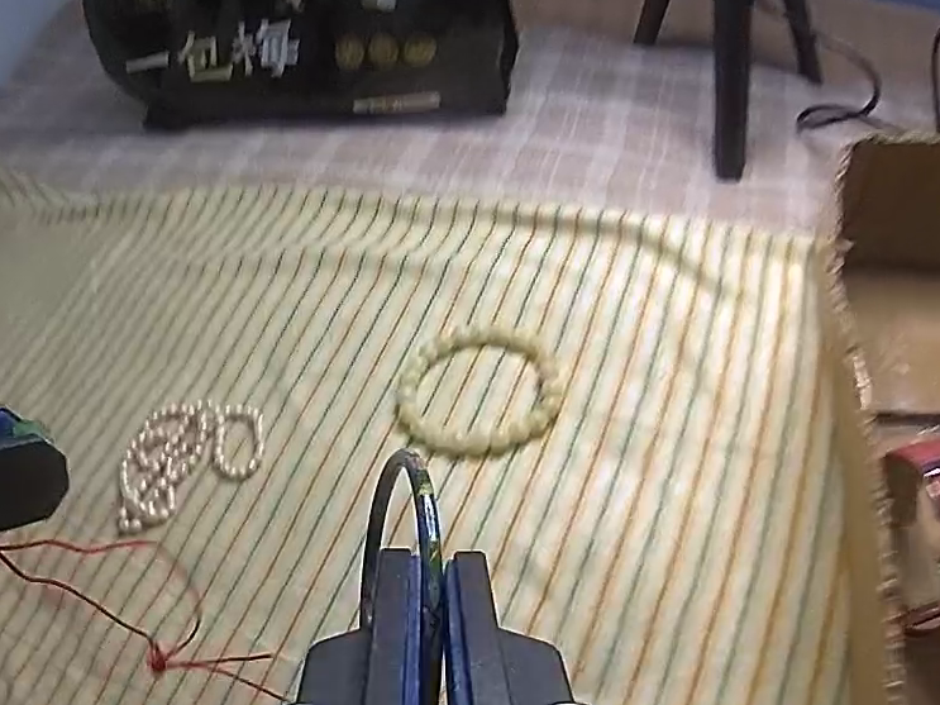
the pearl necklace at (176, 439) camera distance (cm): 30
